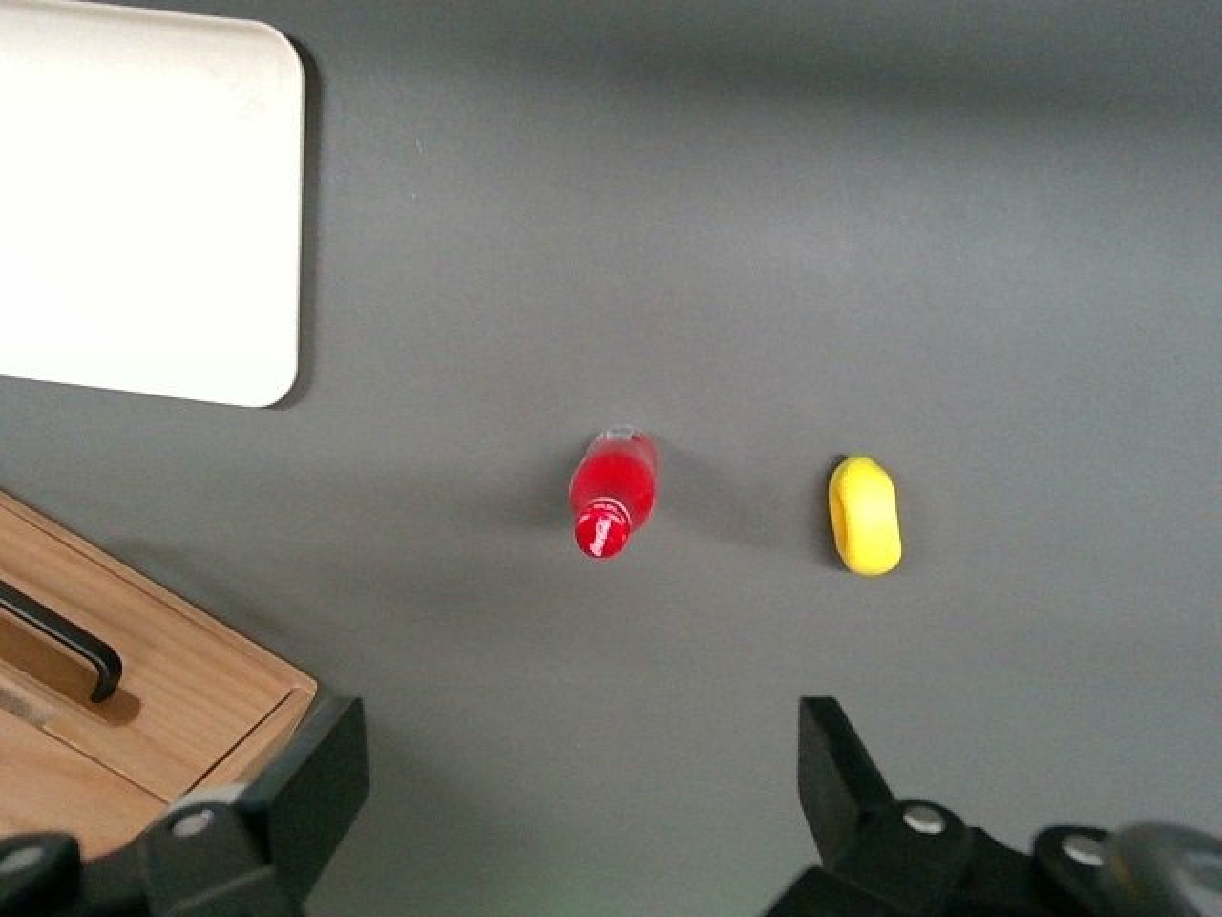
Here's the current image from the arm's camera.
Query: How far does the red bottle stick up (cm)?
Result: 18.4
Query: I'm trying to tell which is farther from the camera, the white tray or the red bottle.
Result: white tray
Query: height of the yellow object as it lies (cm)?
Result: 5.0
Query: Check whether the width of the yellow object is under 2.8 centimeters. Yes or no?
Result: no
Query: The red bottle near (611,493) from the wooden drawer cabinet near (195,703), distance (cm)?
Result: 35.1
